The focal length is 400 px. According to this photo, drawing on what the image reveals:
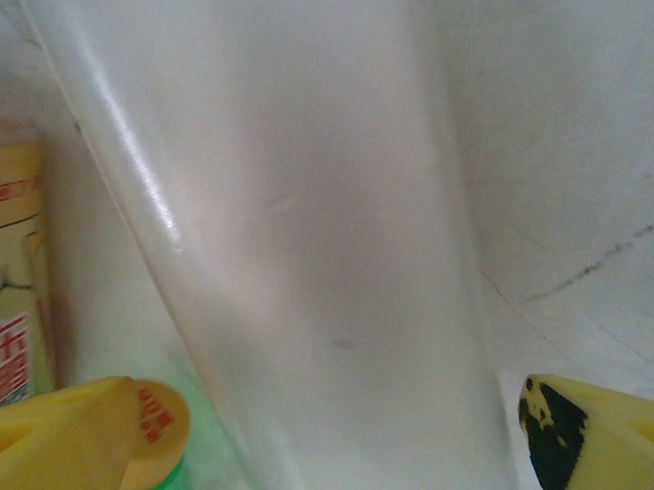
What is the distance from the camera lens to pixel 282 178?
11.7 cm

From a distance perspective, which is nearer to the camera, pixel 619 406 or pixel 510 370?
pixel 619 406

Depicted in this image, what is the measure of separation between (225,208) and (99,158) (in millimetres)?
43

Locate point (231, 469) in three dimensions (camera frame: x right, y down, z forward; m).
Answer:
(-0.038, 0.093, 0.166)

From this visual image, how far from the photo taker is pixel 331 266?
0.407ft

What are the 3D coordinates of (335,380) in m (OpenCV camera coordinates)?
(0.005, 0.046, 0.138)

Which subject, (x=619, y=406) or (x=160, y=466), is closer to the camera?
(x=619, y=406)

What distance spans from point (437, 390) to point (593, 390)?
0.192 feet

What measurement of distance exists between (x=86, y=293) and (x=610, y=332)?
0.173 metres

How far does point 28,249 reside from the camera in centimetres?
12.0

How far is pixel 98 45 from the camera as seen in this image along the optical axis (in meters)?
0.112

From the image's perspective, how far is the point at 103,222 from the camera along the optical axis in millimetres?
133

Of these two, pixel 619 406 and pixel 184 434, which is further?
pixel 184 434

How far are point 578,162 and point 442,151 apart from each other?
34mm

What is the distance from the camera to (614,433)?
0.210 feet

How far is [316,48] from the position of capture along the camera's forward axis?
103 mm

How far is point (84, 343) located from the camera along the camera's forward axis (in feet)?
0.508
